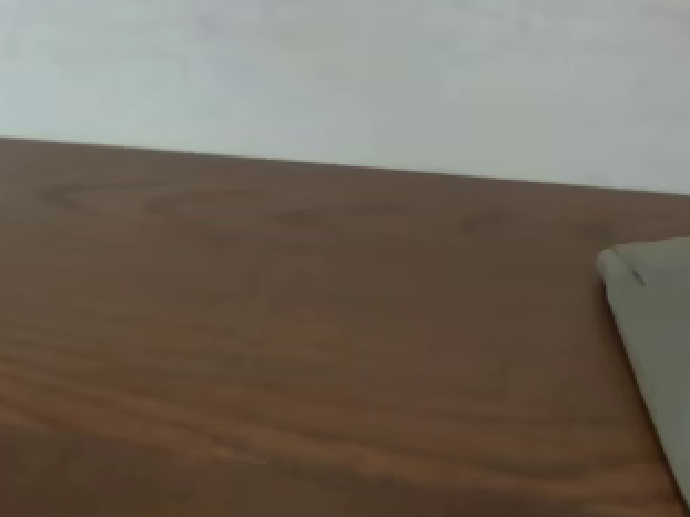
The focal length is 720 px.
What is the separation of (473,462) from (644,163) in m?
0.341

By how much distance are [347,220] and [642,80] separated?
0.244 meters

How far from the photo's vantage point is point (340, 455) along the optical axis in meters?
0.334

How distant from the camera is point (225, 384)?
376mm

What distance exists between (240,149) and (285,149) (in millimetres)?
40

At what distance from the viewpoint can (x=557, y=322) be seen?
432 mm

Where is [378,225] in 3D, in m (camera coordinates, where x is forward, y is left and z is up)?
(0.535, -0.025, 0.025)

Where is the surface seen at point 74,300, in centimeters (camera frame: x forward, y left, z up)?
(43.9, 16.6, -2.6)

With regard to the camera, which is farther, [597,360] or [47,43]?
[47,43]

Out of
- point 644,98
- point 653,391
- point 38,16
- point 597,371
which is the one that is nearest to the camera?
point 653,391

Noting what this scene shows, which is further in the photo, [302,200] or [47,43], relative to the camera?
[47,43]

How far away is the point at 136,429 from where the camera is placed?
34.5 centimetres

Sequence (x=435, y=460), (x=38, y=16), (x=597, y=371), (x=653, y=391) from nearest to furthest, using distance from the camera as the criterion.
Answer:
(x=435, y=460)
(x=653, y=391)
(x=597, y=371)
(x=38, y=16)

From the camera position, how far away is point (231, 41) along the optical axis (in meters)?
0.579

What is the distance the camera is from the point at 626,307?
16.88 inches

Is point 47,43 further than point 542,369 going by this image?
Yes

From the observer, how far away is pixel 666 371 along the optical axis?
379mm

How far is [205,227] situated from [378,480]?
264 millimetres

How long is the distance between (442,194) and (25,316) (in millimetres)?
323

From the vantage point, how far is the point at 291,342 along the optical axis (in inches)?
16.08

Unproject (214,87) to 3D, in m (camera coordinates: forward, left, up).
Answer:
(0.602, 0.110, 0.143)

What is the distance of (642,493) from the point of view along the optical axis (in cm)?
31.9

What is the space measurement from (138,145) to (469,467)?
0.440 metres
